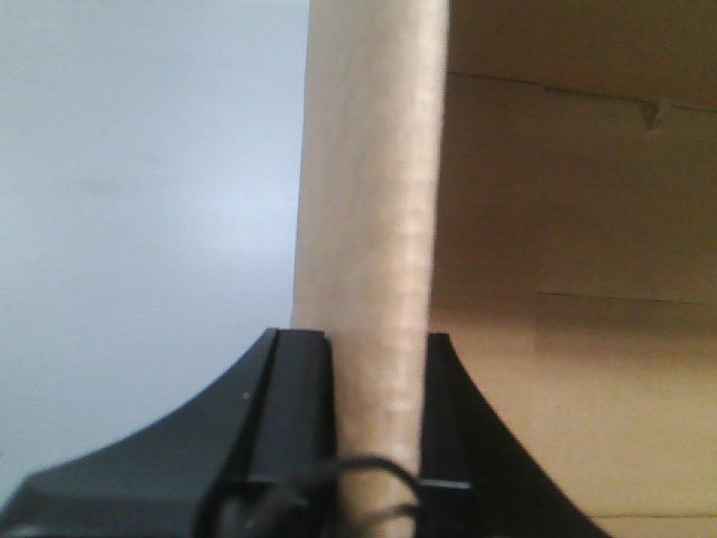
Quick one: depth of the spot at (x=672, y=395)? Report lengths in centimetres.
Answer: ~35.8 cm
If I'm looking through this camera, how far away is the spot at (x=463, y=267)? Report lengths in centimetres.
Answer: ~34.4 cm
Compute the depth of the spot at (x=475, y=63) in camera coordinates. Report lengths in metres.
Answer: ~0.327 m
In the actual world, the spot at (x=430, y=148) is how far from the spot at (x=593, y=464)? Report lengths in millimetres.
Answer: ~327 mm
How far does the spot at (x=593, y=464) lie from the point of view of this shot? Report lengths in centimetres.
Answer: ~33.8 cm
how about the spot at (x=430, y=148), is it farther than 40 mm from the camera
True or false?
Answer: True
